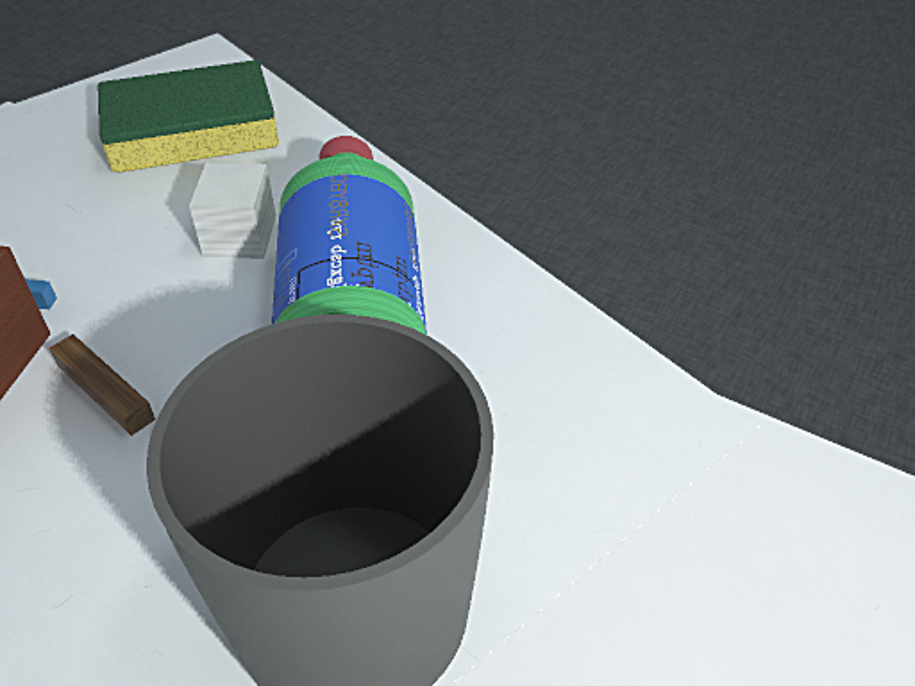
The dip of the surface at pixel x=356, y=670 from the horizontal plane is 86 degrees.
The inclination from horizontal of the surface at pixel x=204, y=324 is 0 degrees.
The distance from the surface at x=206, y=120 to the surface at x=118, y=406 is 21.2 cm.
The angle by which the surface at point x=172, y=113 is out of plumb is 90 degrees.
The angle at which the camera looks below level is 46 degrees.
